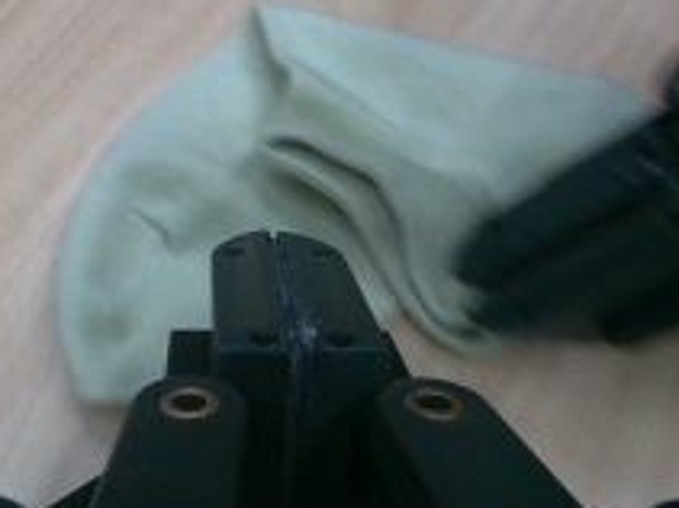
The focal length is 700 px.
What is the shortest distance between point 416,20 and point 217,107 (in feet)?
0.201

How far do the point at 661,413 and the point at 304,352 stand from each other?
9.0 centimetres

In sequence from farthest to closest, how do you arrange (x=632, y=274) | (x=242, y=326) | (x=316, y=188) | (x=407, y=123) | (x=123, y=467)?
(x=407, y=123)
(x=316, y=188)
(x=632, y=274)
(x=242, y=326)
(x=123, y=467)

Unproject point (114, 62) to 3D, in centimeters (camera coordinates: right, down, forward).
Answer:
(-5.7, -4.8, 17.0)

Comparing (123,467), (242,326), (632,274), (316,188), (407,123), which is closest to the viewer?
(123,467)

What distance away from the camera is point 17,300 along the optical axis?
0.133m

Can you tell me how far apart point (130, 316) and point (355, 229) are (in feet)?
0.154

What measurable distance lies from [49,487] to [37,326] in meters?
0.032

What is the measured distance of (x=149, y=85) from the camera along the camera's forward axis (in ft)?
0.549

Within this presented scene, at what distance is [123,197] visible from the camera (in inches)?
5.44

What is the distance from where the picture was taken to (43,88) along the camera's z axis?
6.41 inches

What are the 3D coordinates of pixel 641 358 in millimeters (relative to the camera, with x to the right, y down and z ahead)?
(56, 20, 146)

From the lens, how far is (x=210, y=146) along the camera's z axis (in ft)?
0.494

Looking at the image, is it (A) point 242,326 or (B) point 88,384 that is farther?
(B) point 88,384

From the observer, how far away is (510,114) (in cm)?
17.0

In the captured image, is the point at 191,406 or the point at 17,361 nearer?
the point at 191,406

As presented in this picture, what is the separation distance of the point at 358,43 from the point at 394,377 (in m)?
0.111

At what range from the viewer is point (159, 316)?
123 millimetres

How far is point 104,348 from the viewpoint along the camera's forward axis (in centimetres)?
12.6

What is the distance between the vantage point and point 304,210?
14.3cm

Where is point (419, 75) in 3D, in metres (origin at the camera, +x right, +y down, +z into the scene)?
(0.018, -0.042, 0.171)

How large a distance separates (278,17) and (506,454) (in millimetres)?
135
